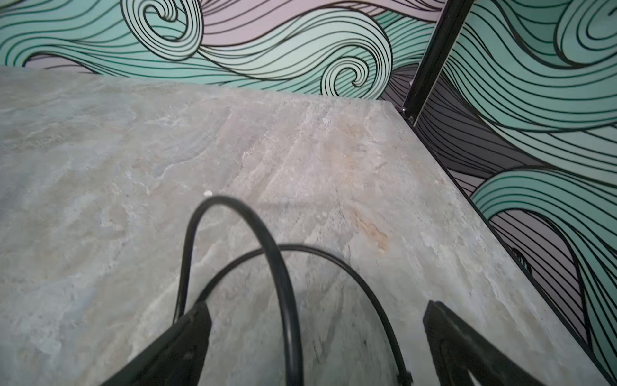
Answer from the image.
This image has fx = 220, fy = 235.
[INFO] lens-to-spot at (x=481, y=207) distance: 34 cm.
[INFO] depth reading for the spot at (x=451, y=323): 7 cm.
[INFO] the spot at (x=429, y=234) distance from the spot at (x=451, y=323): 18 cm.
